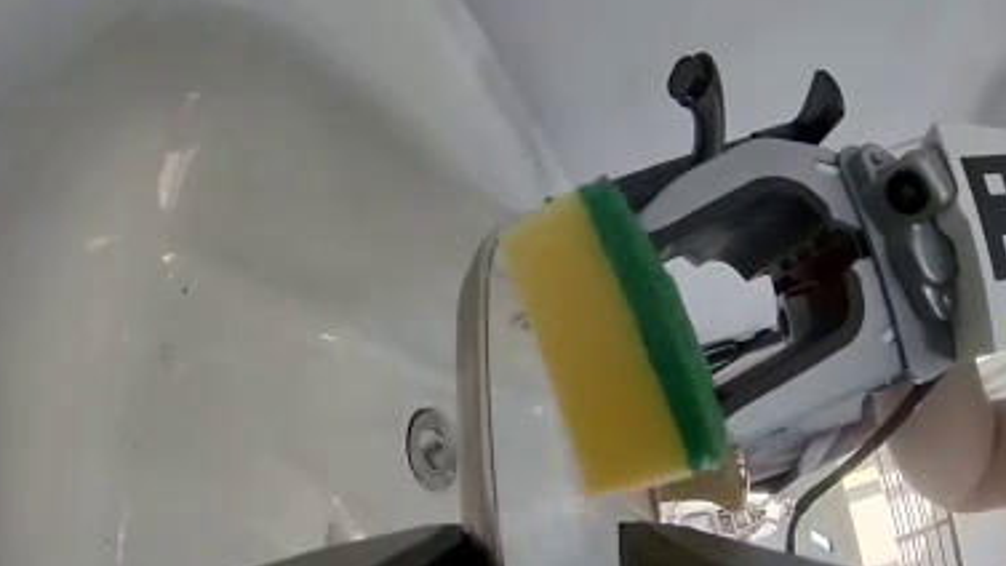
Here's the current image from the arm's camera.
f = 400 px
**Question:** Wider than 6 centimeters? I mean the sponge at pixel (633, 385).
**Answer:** no

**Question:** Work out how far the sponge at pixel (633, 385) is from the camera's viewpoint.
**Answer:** roughly 8.7 centimeters

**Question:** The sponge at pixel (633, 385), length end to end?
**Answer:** roughly 7.1 centimeters

